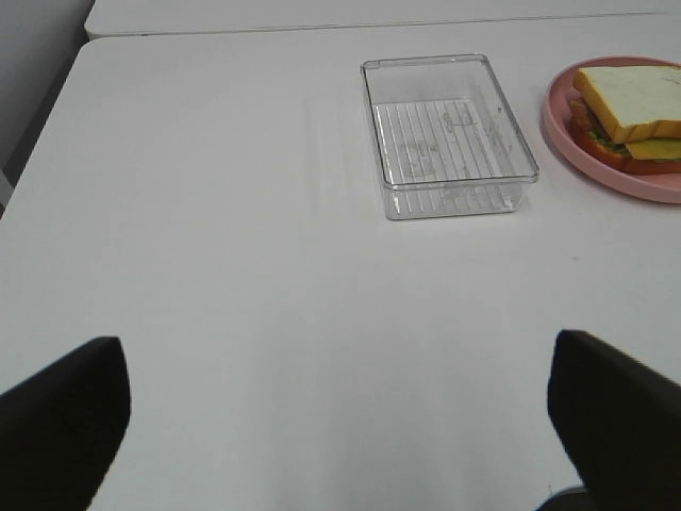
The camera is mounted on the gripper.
Prompt: Distance from camera: which is greater, the spot at 359,241 or the spot at 57,415?
A. the spot at 57,415
B. the spot at 359,241
Response: B. the spot at 359,241

Prompt: Depth-wise, which is further back, the spot at 585,259 or the spot at 69,407?
A. the spot at 585,259
B. the spot at 69,407
Response: A. the spot at 585,259

Prompt: Give me the depth of the spot at 93,297.
A. 41.9 centimetres
B. 14.4 centimetres
C. 24.6 centimetres
Response: A. 41.9 centimetres

Prompt: does the camera sit more than 100 centimetres from the spot at 129,82
A. Yes
B. No
Response: B. No

Prompt: Let me check the distance from the spot at 521,228 to the spot at 129,82.
A. 99.8 centimetres
B. 46.2 centimetres
Response: B. 46.2 centimetres

Prompt: Tell me the distance between the camera and the spot at 521,228.
A. 74.3 centimetres
B. 46.6 centimetres
Response: B. 46.6 centimetres

